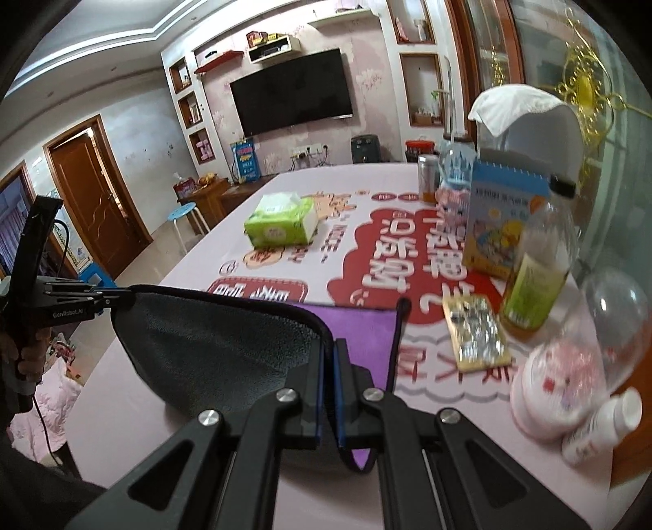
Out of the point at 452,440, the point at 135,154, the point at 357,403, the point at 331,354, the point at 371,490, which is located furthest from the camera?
the point at 135,154

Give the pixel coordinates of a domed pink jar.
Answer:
(571, 367)

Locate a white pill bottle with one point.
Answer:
[599,424]

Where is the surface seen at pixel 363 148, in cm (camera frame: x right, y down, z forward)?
(27.6, -102.0, 172.4)

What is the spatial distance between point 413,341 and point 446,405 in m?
0.092

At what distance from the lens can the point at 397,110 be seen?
5.328 ft

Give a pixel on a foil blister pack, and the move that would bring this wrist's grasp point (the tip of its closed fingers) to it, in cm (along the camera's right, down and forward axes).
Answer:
(477,334), offset (18.5, 3.2, 13.6)

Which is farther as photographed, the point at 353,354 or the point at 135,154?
the point at 135,154

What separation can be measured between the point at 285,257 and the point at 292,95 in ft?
6.565

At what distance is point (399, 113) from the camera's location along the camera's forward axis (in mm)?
1574

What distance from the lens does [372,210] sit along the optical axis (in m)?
0.566

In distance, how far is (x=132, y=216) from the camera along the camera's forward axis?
102.64 inches

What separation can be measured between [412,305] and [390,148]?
195.7 centimetres

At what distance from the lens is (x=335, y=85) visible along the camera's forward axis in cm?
158.2

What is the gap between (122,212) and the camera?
8.291 feet

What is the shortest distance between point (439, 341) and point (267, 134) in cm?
248.4

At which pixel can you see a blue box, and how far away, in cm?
[501, 220], 27.8 cm

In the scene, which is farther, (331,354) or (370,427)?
(331,354)

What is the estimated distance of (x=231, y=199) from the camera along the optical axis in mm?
2281

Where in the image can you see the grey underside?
(212,347)

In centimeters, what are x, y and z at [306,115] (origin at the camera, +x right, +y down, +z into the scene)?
(-18.7, -143.4, 183.3)

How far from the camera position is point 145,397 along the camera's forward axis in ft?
0.924
